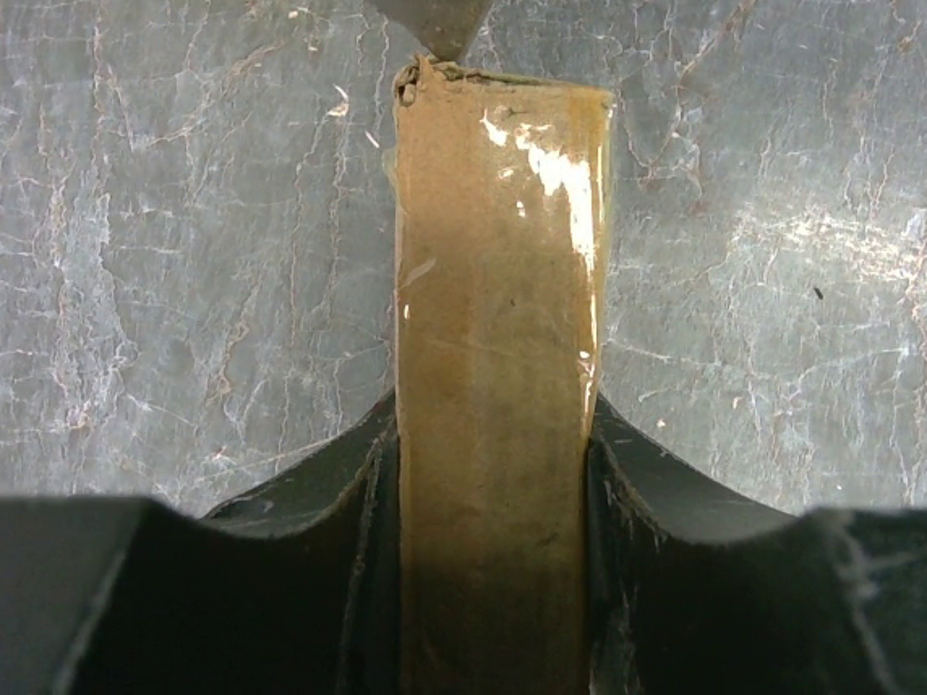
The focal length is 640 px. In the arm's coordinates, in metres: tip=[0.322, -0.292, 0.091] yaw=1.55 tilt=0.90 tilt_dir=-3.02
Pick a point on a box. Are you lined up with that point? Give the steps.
Box: at (499, 321)
Spot straight below the gripper: (494, 390)
Error right in the picture ≈ 0.011 m
Error up in the picture ≈ 0.016 m
Picture right, in the arm's axes = (cos(yaw), sin(yaw)) = (cos(1.55), sin(1.55)) = (0.021, 1.000)
Picture up, in the arm's axes = (-sin(yaw), cos(yaw)) = (-1.000, 0.021)
Move = error right × picture right + error up × picture up = 0.011 × (0.021, 1.000) + 0.016 × (-1.000, 0.021) = (-0.016, 0.011) m
Goal = tip + move = (0.322, -0.292) + (-0.016, 0.011) = (0.306, -0.281) m
Distance to move = √((-0.016)² + 0.011²) = 0.019 m
Lined up (within 0.02 m)? 0.019 < 0.02, so yes
